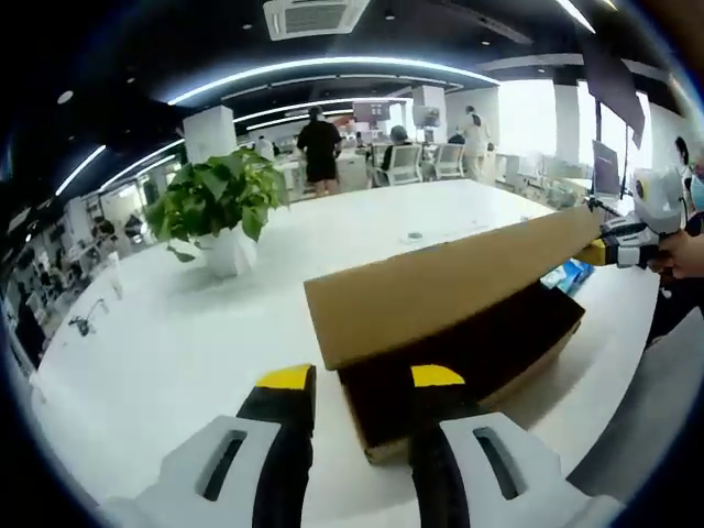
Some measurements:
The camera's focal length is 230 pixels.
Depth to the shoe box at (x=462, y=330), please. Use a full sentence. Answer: The camera is separated from the shoe box at (x=462, y=330) by 30.5 cm.
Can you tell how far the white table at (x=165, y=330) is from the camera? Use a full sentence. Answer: The white table at (x=165, y=330) appears at a camera distance of 35.0 cm.
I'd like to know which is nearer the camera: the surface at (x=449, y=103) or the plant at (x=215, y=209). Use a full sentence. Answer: Looking at the surface at (x=449, y=103) and the plant at (x=215, y=209), what sits nearer the lens is the plant at (x=215, y=209).
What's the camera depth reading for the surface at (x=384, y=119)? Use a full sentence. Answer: The photo places the surface at (x=384, y=119) at a depth of 300.9 cm.
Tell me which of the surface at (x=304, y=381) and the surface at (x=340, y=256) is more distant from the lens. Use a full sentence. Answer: Of the surface at (x=304, y=381) and the surface at (x=340, y=256), the one farther from the camera is the surface at (x=340, y=256).
